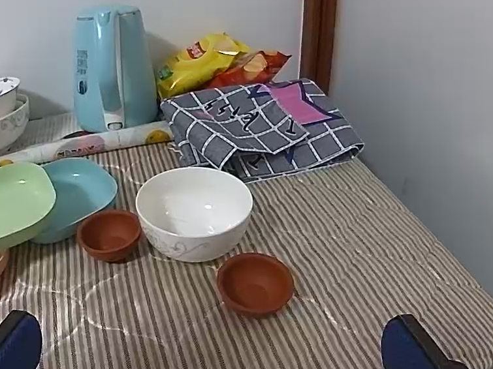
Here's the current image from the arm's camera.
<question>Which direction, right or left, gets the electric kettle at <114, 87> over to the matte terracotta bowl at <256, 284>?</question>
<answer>right</answer>
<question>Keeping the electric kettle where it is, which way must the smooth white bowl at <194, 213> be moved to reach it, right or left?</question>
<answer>left</answer>
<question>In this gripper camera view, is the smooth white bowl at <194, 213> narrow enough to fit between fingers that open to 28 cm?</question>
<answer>yes</answer>
